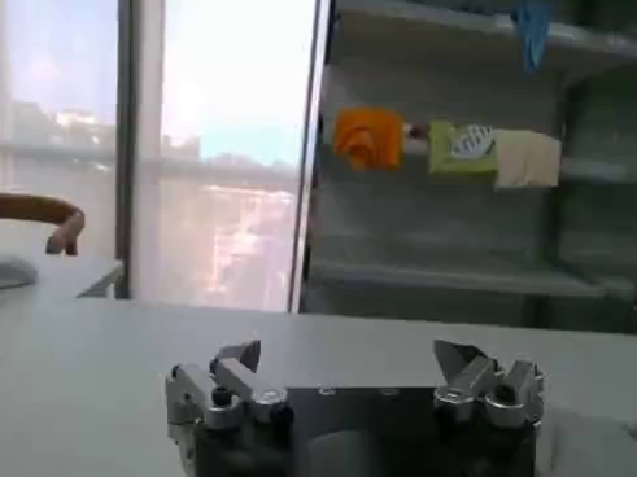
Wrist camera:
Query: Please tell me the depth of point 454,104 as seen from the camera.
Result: 1.54m
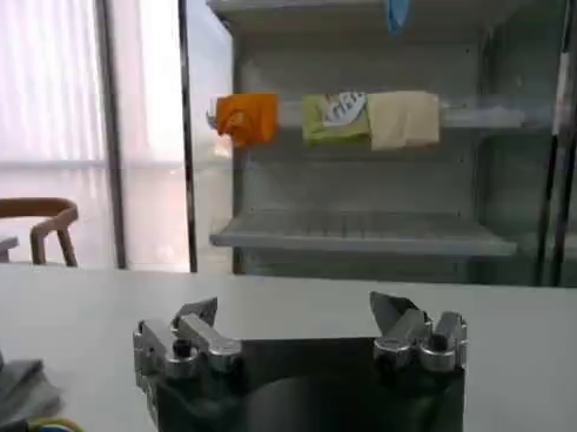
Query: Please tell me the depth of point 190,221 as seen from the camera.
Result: 1.12m
